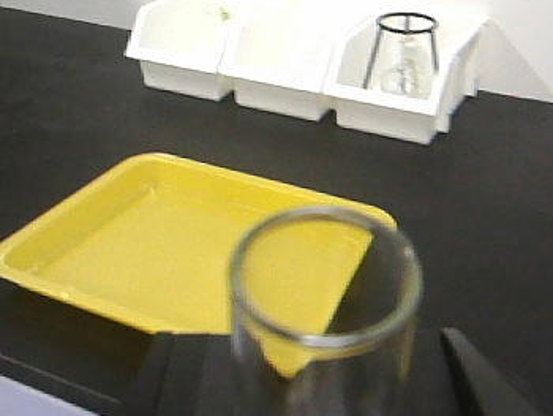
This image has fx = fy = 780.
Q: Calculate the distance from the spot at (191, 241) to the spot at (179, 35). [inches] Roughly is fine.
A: 20 in
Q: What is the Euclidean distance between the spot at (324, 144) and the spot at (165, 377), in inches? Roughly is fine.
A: 36 in
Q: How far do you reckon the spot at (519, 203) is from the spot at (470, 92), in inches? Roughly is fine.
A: 12 in
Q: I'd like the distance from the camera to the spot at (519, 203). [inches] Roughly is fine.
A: 35 in
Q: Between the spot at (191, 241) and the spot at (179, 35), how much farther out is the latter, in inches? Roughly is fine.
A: 16 in
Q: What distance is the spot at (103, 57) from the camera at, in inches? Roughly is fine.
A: 51 in
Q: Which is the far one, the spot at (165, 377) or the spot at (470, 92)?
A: the spot at (470, 92)
